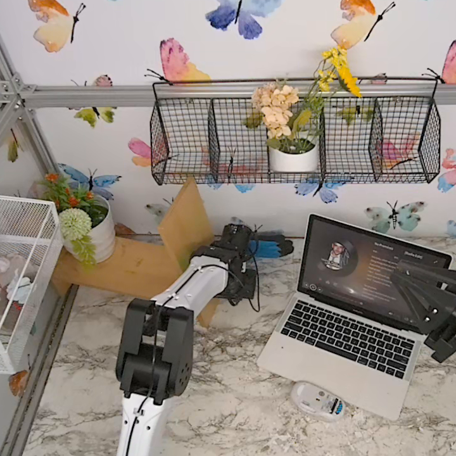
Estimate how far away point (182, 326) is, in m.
0.651
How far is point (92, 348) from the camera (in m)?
1.029
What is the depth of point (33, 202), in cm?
76.9
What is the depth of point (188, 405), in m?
0.949
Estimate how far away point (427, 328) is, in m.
0.534
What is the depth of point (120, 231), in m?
1.260
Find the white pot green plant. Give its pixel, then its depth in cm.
(87, 225), 95.6 cm
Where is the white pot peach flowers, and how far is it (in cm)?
(294, 125), 87.9 cm
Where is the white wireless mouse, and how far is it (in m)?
(310, 397), 0.922 m
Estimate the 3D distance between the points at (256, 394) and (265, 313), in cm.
19.9
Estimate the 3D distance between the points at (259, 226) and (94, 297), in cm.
43.7
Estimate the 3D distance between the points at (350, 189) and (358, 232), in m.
0.203
